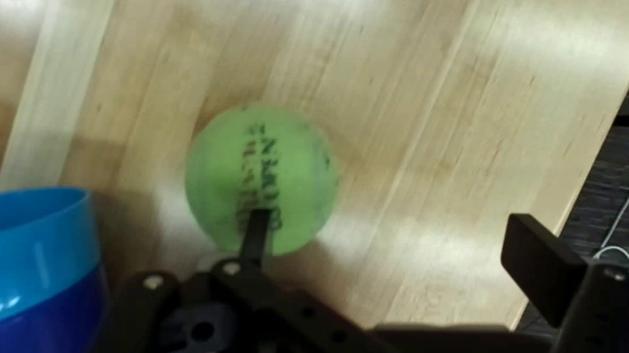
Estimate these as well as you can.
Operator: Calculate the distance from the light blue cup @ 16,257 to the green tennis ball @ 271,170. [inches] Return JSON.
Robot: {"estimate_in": 3.5}
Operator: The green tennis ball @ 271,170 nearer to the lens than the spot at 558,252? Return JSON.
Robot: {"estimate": false}
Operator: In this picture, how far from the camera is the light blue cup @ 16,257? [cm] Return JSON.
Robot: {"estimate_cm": 13.7}
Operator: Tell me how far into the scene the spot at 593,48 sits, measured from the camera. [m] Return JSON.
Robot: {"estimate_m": 0.228}
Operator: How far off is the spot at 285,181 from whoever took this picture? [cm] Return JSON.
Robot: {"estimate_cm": 16.7}
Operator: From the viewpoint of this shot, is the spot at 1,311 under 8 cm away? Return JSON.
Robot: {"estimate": false}
